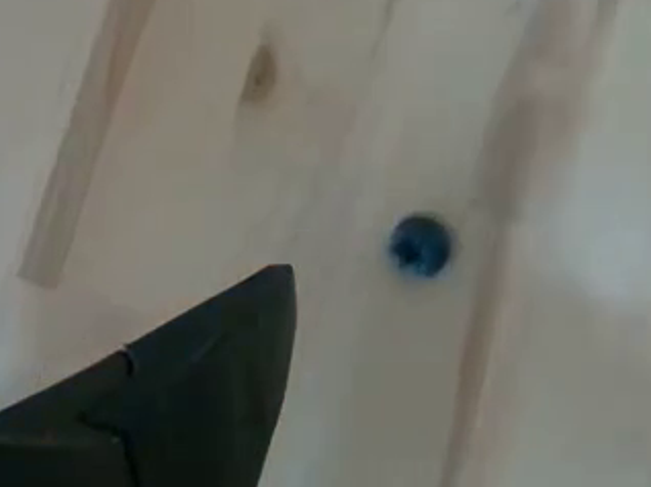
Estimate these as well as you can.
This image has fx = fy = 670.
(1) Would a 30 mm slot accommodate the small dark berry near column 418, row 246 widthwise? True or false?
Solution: true
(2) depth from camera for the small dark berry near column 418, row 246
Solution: The small dark berry near column 418, row 246 lies at roughly 0.160 m from the camera.
